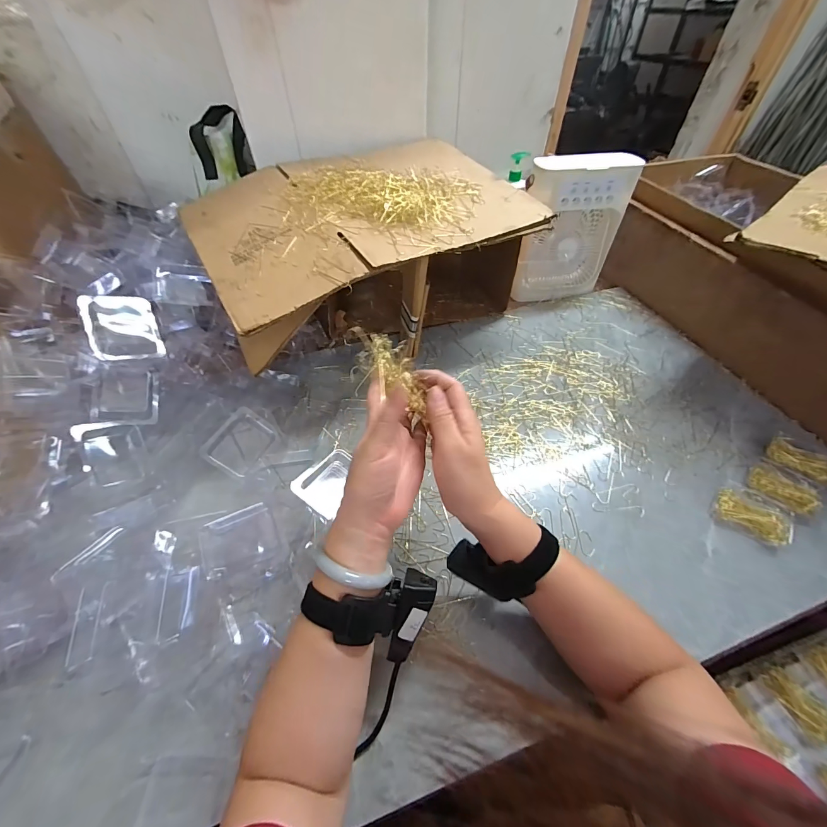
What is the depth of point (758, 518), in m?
0.432
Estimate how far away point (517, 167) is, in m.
0.869
